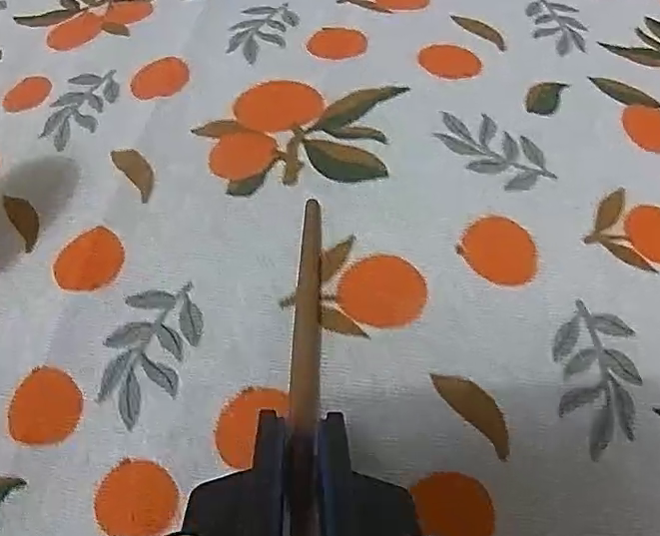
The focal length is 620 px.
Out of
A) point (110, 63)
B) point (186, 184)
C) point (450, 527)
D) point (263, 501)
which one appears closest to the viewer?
point (263, 501)

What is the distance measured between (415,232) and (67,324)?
9.4 centimetres

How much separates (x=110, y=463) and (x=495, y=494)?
3.39 inches

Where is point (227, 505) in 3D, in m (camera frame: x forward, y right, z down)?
(0.091, -0.016, 0.037)

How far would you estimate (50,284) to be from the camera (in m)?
0.154

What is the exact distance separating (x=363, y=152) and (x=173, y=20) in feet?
0.331

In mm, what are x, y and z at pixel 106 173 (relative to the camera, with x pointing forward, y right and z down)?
(175, -67, -29)

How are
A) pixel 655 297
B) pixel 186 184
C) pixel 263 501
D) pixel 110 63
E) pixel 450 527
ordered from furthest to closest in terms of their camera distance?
pixel 110 63
pixel 186 184
pixel 655 297
pixel 450 527
pixel 263 501

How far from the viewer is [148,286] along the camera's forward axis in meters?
0.153

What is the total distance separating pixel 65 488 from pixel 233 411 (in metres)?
0.044

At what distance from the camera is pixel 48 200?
171mm

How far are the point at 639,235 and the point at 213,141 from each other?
5.02 inches

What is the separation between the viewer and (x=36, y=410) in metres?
0.135

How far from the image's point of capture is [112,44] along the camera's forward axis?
210 mm

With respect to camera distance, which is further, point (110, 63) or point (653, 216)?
point (110, 63)

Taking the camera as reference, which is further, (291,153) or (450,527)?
(291,153)

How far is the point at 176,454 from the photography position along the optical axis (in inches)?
5.11

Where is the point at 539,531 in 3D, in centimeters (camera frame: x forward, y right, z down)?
(11.8, 4.6, 5.6)

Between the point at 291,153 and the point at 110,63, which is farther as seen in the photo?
the point at 110,63

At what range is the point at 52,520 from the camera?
0.121 meters

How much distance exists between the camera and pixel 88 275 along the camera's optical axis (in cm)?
15.6

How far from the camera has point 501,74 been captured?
0.194 metres

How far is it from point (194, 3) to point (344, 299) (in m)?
0.144
